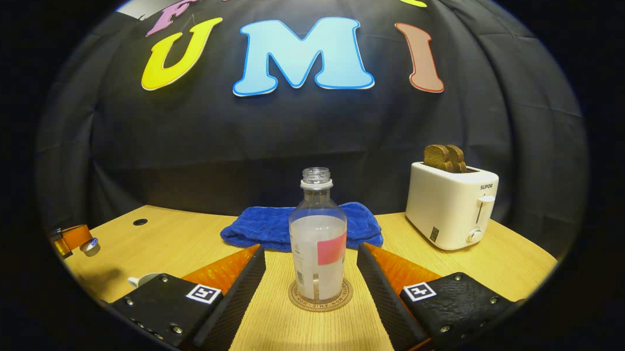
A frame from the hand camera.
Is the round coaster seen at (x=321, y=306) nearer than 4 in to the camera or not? No
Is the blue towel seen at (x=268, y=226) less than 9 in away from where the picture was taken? No
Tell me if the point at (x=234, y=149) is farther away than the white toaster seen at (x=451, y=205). Yes
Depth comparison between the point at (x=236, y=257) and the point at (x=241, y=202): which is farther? point at (x=241, y=202)
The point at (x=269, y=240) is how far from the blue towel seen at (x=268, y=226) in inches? 1.8
